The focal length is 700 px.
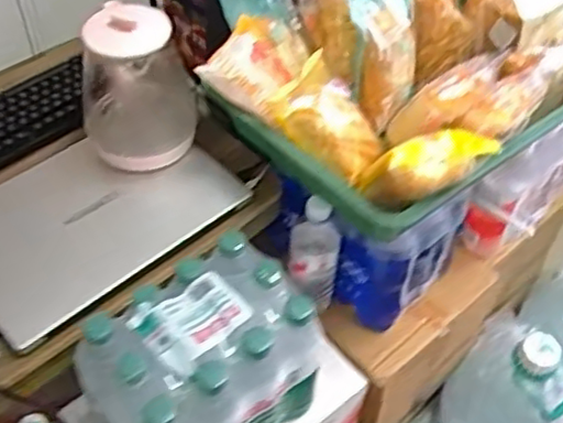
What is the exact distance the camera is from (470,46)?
101.6 centimetres

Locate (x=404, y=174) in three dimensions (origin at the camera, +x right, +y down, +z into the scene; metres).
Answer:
(0.129, -0.039, 0.733)

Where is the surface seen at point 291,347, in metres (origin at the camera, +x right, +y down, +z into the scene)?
(0.011, 0.149, 0.766)

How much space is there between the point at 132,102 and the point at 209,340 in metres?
0.36

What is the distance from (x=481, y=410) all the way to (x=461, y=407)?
0.04 metres

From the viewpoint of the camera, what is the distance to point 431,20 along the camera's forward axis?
3.080 feet

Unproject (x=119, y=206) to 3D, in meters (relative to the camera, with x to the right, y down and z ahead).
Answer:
(-0.211, -0.007, 0.905)

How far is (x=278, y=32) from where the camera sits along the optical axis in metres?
0.93

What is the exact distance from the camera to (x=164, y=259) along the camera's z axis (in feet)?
2.83

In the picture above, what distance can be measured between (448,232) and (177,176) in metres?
0.38

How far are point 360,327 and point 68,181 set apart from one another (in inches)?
18.07

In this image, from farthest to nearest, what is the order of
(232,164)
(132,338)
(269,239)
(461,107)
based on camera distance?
(269,239)
(232,164)
(461,107)
(132,338)

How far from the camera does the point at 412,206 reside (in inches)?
30.31

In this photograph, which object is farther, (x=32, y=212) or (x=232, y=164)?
(x=232, y=164)

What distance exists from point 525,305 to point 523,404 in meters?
0.32

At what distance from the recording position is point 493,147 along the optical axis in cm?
73.4

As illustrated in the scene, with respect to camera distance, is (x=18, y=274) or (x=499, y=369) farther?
(x=499, y=369)

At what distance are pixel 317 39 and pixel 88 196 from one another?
1.205 ft

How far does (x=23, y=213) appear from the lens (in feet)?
2.85

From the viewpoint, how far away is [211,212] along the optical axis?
89.8 centimetres

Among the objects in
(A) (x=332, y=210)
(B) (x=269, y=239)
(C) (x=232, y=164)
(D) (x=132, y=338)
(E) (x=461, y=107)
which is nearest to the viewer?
(D) (x=132, y=338)

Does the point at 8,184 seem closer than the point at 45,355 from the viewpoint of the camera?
No

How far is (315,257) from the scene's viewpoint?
93.1 centimetres
